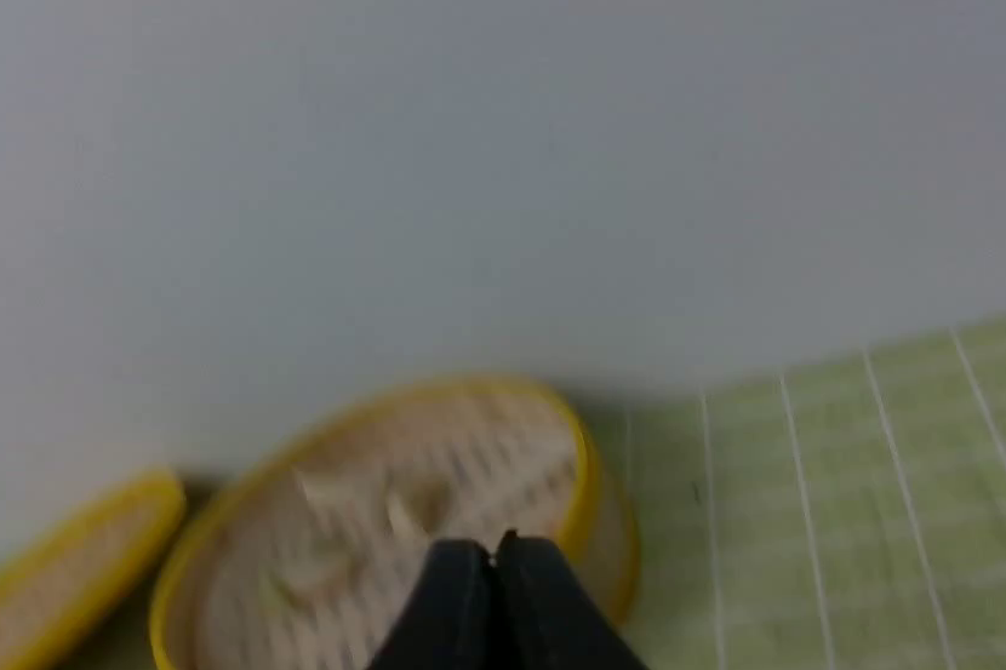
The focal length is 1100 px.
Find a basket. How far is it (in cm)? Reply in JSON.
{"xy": [484, 435], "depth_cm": 69.1}
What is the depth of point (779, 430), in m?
0.629
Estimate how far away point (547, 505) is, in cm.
60.9
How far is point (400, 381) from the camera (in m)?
0.723
